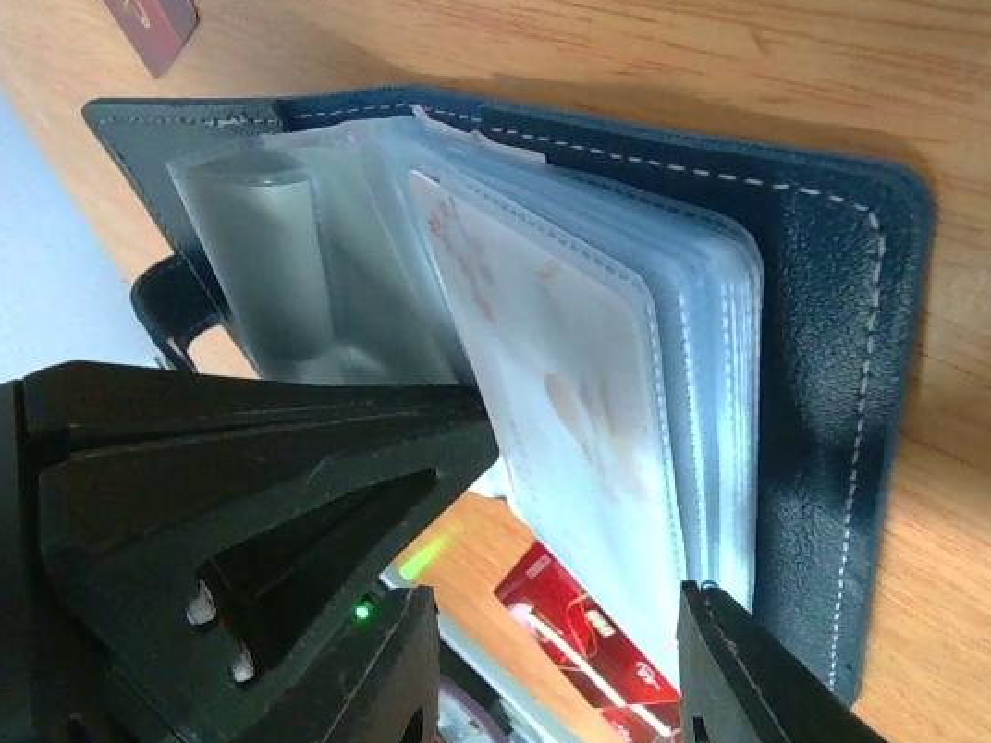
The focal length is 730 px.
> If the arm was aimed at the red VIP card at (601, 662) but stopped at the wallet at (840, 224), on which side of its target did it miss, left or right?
right
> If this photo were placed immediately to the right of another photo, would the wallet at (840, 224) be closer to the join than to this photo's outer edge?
no
